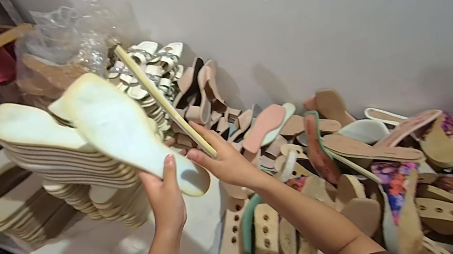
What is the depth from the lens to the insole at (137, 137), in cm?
32.2
